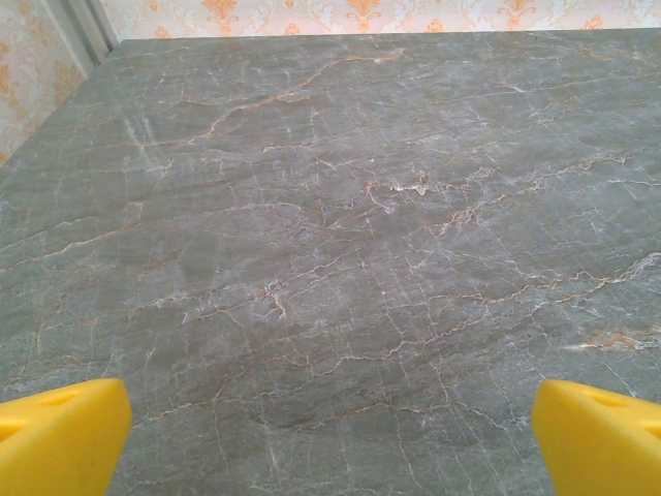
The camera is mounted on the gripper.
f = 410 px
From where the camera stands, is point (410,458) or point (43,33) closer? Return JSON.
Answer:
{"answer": "point (410,458)"}
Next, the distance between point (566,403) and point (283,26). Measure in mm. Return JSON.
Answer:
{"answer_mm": 423}
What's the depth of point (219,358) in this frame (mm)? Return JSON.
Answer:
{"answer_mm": 185}
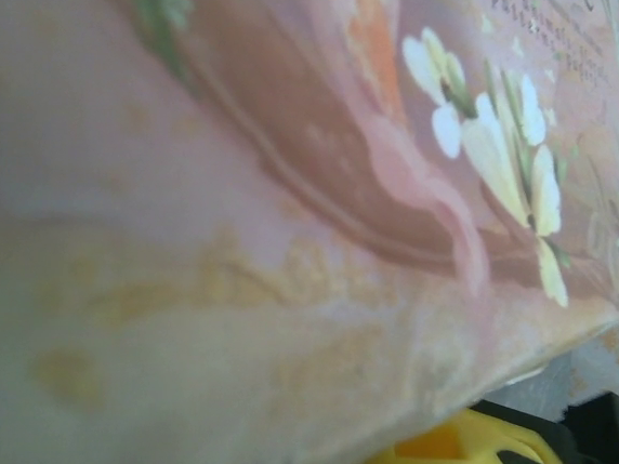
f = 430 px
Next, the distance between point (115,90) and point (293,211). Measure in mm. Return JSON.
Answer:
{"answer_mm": 27}
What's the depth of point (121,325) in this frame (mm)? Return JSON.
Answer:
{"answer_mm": 46}
